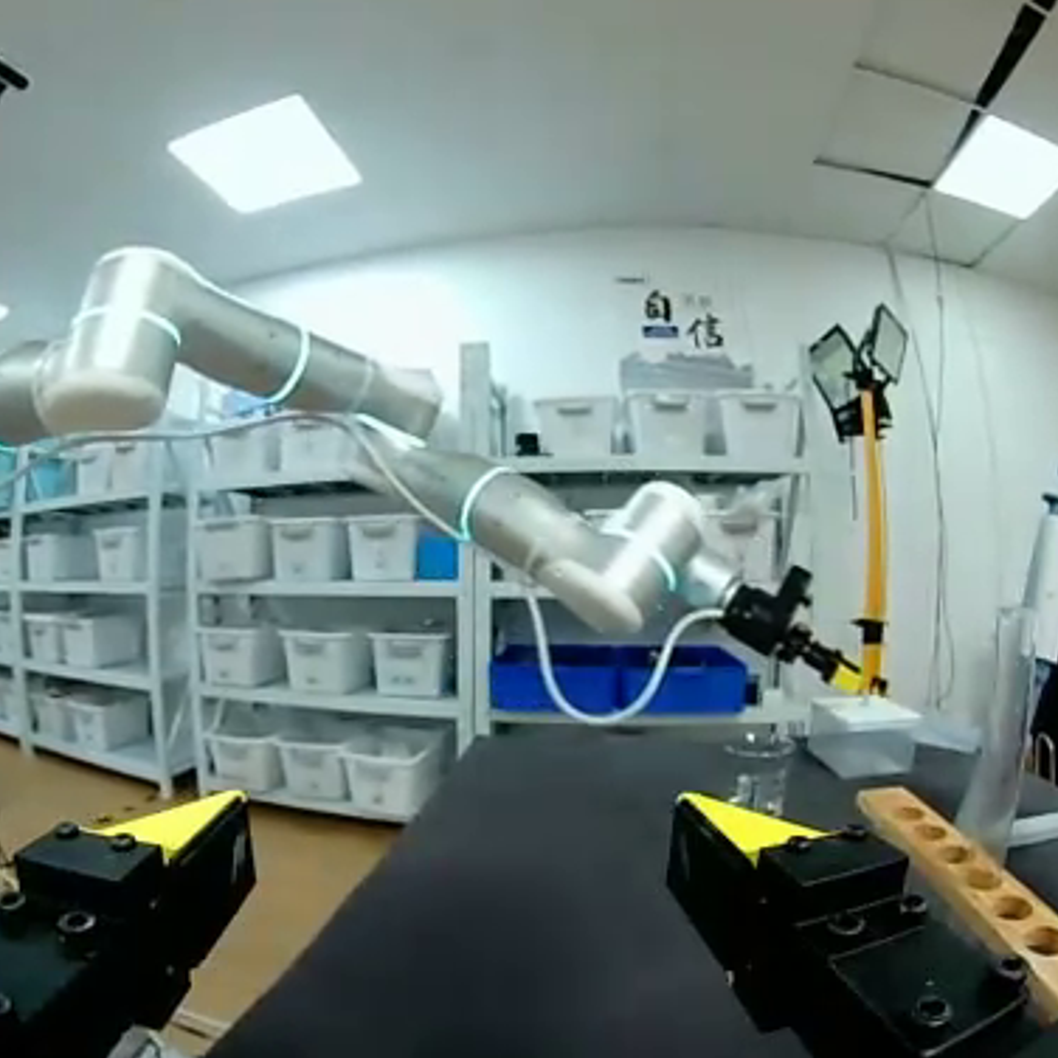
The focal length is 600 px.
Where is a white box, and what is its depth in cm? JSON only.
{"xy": [324, 659], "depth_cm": 213.0}
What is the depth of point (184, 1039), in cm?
89.1
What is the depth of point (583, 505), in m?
2.32
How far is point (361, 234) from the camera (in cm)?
248.7
